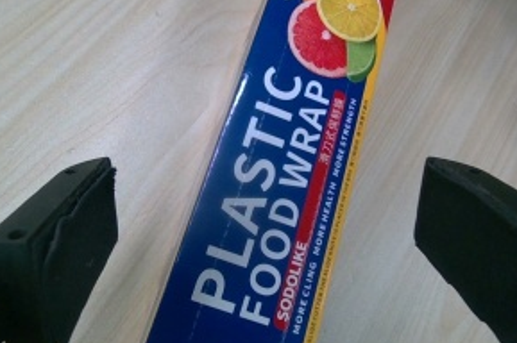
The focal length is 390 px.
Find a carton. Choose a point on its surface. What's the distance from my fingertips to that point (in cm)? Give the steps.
Where the fingertips would meet: pixel (260, 179), depth ≈ 11.4 cm
Carton: pixel (242, 306), depth ≈ 12.4 cm
Ahead = object depth - fingertip depth = 12.4 - 11.4 = 1.0 cm
Right of the fingertips ≈ -0.5 cm
Down from the fingertips ≈ 4.2 cm
Total distance = √(ahead² + right² + down²) = √(1.0² + (-0.5)² + 4.2²) = 4.3 cm
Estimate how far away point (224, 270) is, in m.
0.126
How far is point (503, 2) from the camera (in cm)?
24.6
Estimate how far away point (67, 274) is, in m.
0.073
